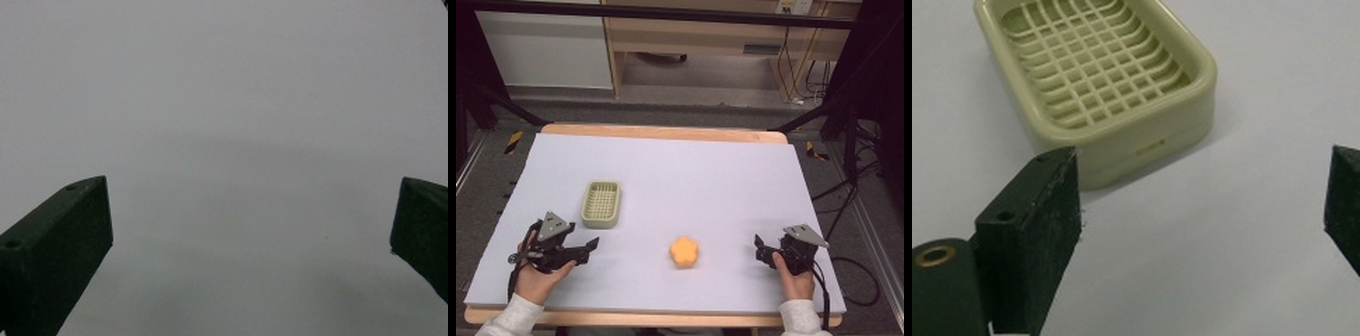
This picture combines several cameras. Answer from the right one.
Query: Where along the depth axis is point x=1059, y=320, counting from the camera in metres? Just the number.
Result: 0.143
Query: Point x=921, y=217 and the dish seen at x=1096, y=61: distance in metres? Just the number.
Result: 0.104
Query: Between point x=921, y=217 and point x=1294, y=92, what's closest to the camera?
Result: point x=921, y=217
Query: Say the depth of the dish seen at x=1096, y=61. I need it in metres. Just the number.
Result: 0.192
